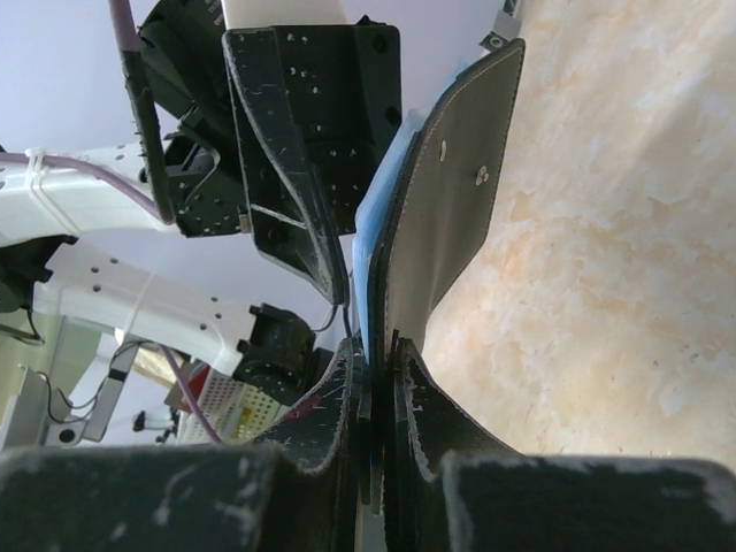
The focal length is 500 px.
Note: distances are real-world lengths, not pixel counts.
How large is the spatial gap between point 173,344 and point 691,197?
0.466 metres

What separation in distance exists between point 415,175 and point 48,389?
89.1 centimetres

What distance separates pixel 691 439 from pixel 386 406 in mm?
159

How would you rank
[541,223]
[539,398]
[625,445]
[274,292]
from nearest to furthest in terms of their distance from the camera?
[625,445], [539,398], [541,223], [274,292]

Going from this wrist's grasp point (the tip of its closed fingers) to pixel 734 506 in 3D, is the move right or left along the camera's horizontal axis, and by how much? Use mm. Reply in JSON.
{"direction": "right", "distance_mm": 19}

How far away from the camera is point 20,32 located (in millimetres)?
661

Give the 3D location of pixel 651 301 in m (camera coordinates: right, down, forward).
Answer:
(0.140, 0.013, 0.237)

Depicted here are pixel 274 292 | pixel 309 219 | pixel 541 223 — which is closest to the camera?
pixel 309 219

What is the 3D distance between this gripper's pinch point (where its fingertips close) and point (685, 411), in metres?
0.142

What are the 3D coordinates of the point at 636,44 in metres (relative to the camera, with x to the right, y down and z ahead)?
(0.182, -0.158, 0.326)

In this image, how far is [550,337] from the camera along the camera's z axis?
0.989 feet

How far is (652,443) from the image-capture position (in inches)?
8.20

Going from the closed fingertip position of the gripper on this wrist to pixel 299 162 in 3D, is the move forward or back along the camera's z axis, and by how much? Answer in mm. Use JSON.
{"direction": "forward", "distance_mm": 57}

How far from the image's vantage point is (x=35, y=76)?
2.255 feet

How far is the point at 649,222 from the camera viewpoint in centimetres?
25.8

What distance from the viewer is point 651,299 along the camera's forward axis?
0.779 ft

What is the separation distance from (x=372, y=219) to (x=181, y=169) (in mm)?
253

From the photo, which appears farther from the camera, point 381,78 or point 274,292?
point 274,292

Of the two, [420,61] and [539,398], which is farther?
[420,61]

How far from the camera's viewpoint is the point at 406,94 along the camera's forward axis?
70.4cm

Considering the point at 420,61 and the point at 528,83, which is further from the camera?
the point at 420,61

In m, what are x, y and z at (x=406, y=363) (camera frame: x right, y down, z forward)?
(0.009, 0.021, 0.116)

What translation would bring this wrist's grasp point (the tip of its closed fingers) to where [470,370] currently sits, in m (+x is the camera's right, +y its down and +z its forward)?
(0.075, 0.052, 0.230)

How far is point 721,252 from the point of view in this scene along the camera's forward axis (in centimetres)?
21.0

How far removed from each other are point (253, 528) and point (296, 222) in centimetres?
20.7

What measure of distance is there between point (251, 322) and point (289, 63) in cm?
35.6

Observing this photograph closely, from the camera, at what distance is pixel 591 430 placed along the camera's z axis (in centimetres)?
24.3
